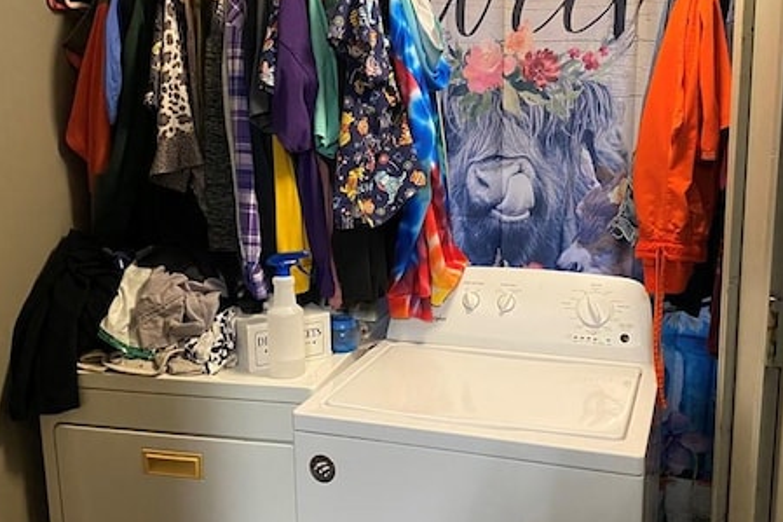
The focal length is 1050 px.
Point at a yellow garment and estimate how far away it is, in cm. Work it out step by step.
Position in the image: (290, 215)
Endpoints: (274, 137), (302, 292)
Apparent size = sqrt((302 - 274)^2 + (292 - 137)^2) = 158 px
True size ≈ 37.6 cm
Depth = focal length * true size / apparent size = 1050 * 37.6 / 158 = 249.9 cm
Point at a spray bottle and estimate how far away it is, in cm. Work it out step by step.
Position in the image: (285, 320)
Endpoints: (285, 254), (286, 377)
Apparent size = sqrt((286 - 285)^2 + (377 - 254)^2) = 123 px
True size ≈ 28.6 cm
Depth = focal length * true size / apparent size = 1050 * 28.6 / 123 = 244.1 cm
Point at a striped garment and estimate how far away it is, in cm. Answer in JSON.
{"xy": [241, 133], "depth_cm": 243.3}
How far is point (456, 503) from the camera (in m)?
2.179
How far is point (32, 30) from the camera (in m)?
2.482
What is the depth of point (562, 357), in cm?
260.4
